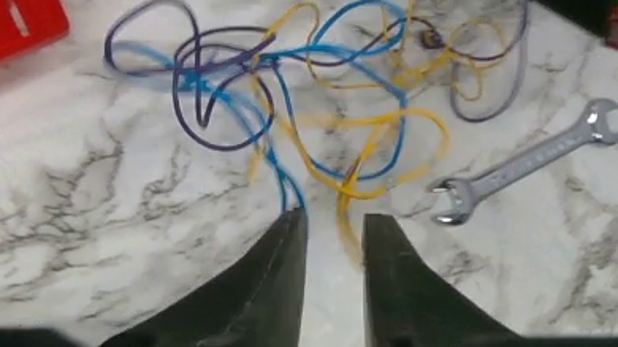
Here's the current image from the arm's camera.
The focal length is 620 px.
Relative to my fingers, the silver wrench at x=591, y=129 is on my right.
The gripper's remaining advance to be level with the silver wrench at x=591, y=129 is 0.168 m.
